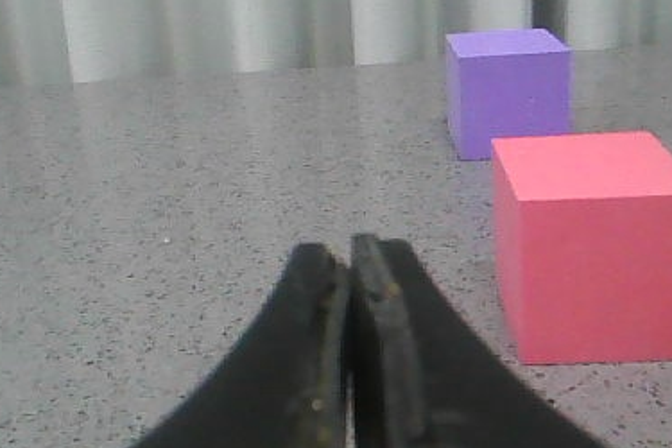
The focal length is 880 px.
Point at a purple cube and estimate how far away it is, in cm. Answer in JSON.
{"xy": [508, 76], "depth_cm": 47.8}
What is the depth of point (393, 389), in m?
0.08
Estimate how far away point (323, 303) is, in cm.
10.0
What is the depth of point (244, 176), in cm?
48.7
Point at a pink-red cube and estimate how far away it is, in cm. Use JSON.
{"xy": [599, 212], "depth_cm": 28.0}
